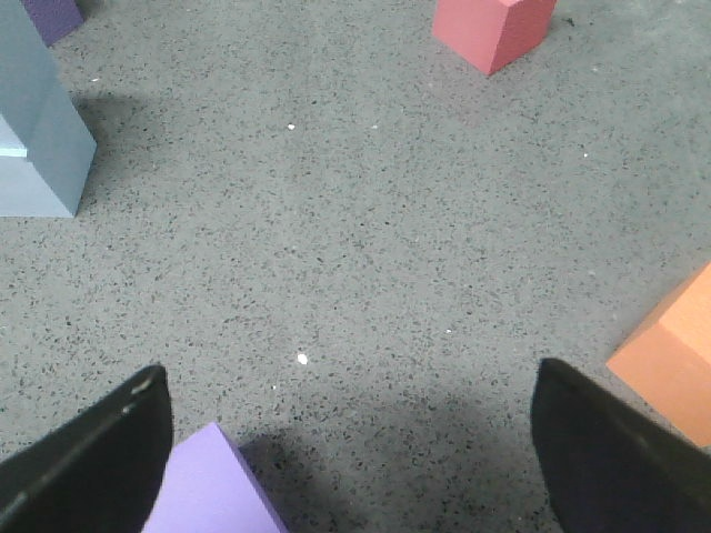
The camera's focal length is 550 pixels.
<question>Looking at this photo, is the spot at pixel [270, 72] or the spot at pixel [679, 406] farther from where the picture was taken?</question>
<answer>spot at pixel [270, 72]</answer>
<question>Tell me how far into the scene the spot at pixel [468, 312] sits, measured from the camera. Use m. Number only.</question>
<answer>0.316</answer>
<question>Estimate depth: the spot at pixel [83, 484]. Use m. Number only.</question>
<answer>0.081</answer>
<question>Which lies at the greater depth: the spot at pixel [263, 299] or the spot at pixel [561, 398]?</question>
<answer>spot at pixel [263, 299]</answer>
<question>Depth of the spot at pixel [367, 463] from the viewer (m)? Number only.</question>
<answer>0.275</answer>
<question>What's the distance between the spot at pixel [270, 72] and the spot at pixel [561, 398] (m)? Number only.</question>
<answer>0.361</answer>
